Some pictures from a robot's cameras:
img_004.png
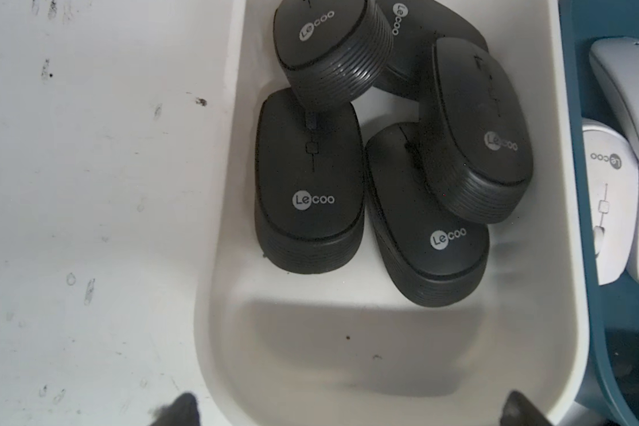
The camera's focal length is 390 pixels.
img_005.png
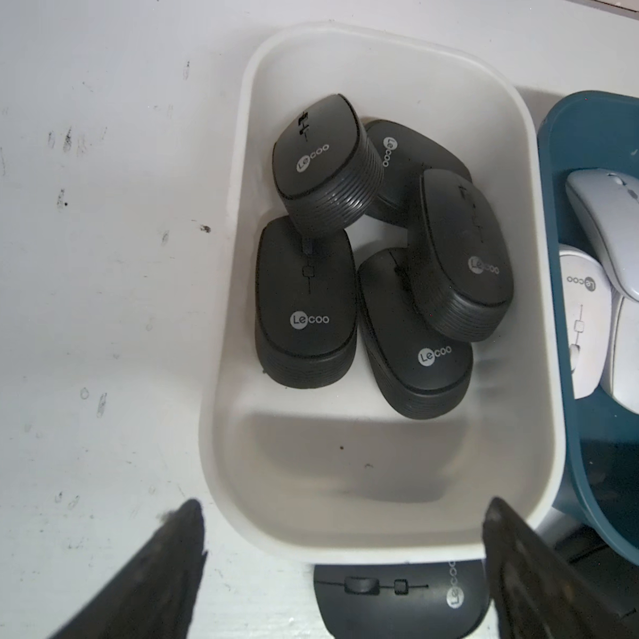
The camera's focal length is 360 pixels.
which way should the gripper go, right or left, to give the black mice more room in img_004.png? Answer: left
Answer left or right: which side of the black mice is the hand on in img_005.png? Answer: left
